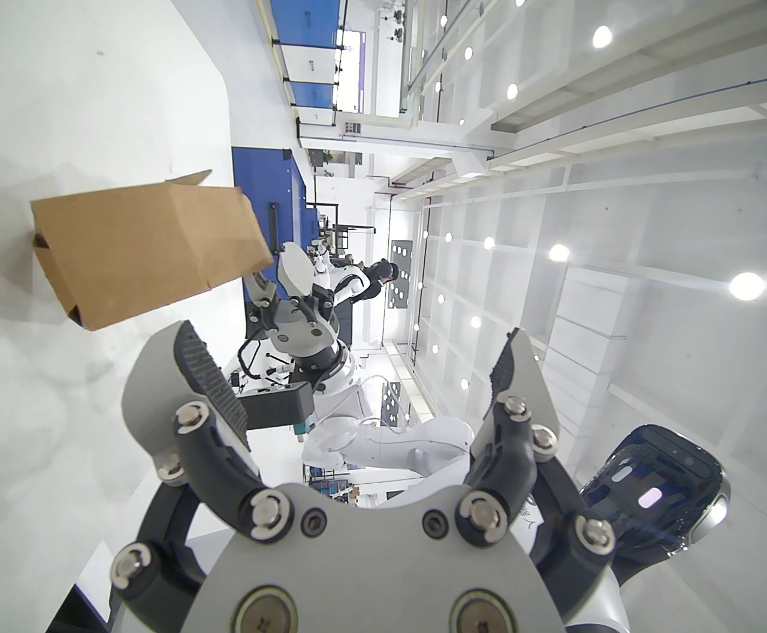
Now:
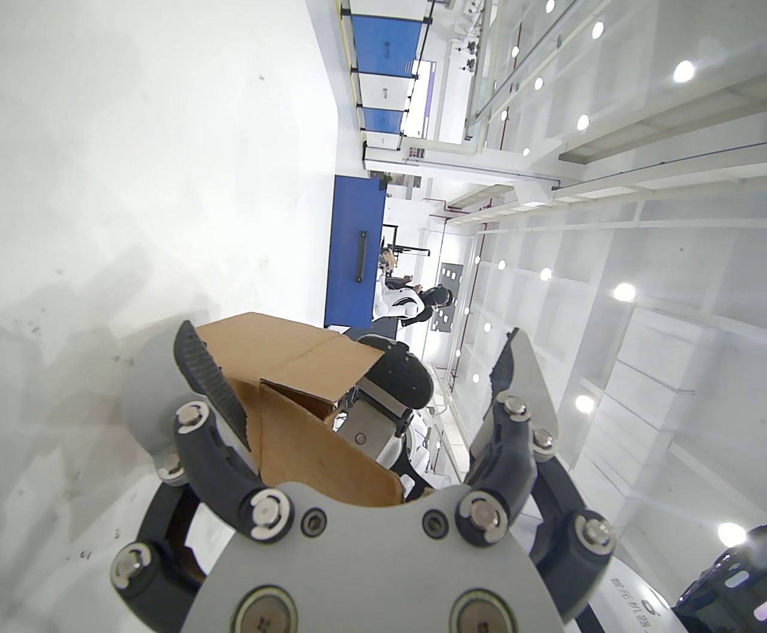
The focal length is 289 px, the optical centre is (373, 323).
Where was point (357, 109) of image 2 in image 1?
[284, 84]
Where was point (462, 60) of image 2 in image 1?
[389, 29]
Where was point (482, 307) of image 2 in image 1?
[434, 280]
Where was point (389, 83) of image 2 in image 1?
[315, 54]
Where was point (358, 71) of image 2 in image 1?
[280, 43]
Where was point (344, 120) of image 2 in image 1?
[271, 96]
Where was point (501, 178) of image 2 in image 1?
[438, 150]
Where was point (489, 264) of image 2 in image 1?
[436, 237]
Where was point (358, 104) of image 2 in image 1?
[285, 78]
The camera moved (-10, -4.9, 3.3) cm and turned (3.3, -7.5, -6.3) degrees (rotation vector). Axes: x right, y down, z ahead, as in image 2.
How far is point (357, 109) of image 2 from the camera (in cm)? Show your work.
Match in image 1: (284, 84)
Lens distortion: too large to triangulate
Depth by eye ≈ 476.2 cm
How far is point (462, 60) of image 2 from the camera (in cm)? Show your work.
Match in image 1: (389, 29)
Lens distortion: too large to triangulate
Depth by eye ≈ 527.4 cm
